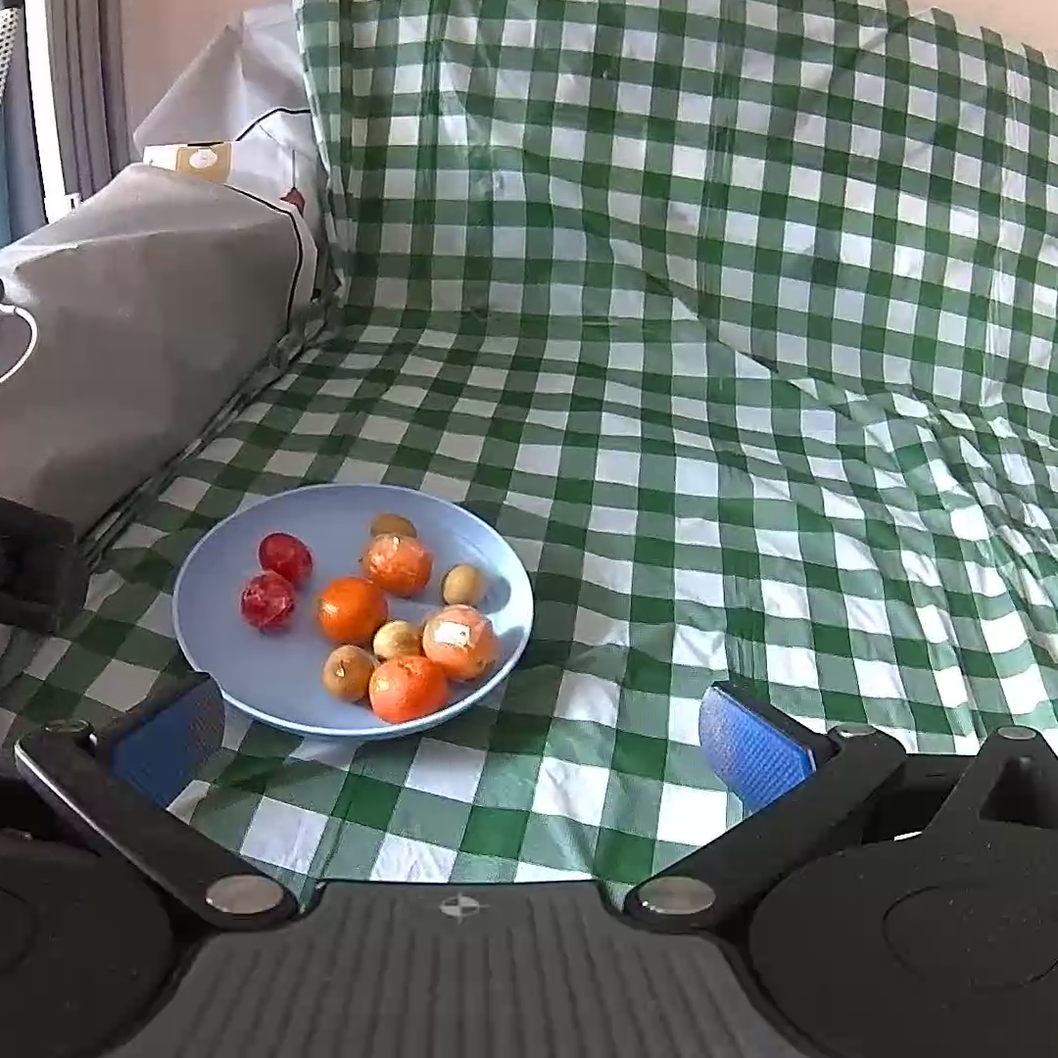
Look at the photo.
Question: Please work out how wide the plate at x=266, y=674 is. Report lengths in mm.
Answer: 195 millimeters

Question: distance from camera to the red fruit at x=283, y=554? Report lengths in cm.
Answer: 40.9 centimeters

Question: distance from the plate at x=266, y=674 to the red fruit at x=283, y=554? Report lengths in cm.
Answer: 7.5 centimeters

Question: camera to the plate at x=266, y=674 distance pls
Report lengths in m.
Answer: 0.363 meters

